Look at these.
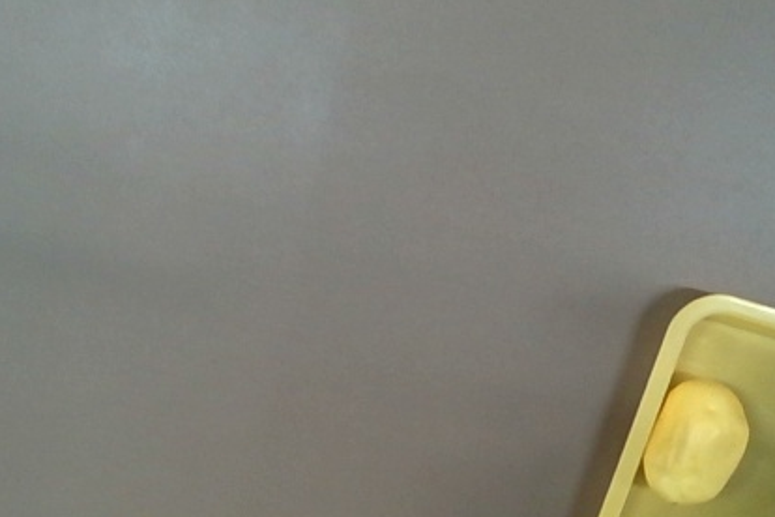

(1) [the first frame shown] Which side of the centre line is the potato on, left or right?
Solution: right
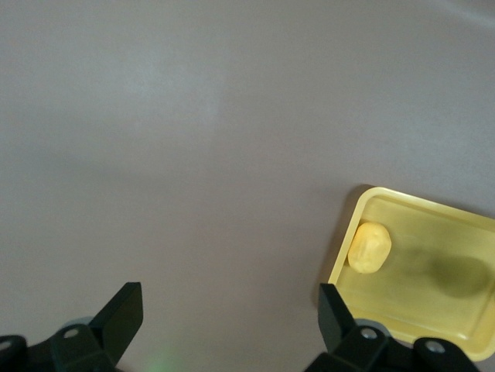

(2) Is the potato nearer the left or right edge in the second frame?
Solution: right
